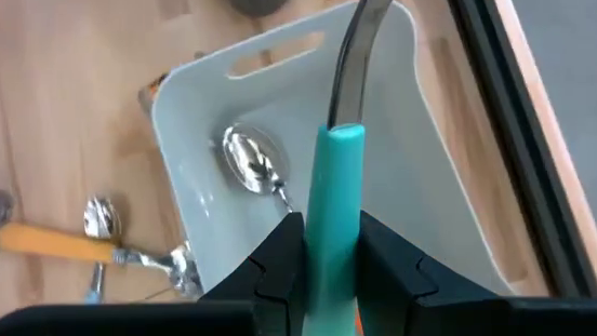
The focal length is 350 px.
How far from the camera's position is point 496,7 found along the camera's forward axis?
0.232 metres

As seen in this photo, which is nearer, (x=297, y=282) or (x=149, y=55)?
(x=297, y=282)

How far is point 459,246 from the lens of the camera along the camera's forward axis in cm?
22.7

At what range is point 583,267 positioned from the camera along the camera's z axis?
21.1 cm

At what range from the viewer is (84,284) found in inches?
9.94

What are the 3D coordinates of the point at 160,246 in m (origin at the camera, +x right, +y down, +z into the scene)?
(-0.098, 0.056, 0.250)

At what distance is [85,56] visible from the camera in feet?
0.904

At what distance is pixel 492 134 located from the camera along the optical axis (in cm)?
23.8

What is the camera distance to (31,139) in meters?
0.271

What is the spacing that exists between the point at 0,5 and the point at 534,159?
42.0 cm

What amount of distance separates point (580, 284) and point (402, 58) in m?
0.181

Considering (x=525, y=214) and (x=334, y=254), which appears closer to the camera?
(x=334, y=254)

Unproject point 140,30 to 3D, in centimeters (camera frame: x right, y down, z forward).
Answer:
(-12.3, -10.7, 27.4)

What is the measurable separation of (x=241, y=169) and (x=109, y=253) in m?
0.110

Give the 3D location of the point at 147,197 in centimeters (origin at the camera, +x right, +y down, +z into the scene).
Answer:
(-11.0, 2.1, 25.6)

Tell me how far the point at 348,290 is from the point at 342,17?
0.158 meters

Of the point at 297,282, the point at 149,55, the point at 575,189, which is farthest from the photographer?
the point at 149,55

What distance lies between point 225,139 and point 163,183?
58mm

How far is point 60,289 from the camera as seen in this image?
0.833ft

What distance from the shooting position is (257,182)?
9.50 inches

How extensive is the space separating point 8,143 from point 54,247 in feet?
0.315

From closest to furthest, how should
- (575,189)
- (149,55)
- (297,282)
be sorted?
(297,282), (575,189), (149,55)

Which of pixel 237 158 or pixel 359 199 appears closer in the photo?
pixel 359 199
